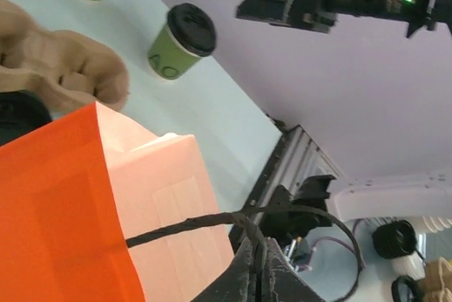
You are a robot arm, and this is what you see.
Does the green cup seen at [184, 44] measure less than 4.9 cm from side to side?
No.

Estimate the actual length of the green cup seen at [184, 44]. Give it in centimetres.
12.5 cm.

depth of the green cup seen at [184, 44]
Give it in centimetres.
57.4 cm.

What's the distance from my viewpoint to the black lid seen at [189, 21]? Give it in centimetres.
58.4 cm.

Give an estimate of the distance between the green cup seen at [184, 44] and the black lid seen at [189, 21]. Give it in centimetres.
4.1 cm.

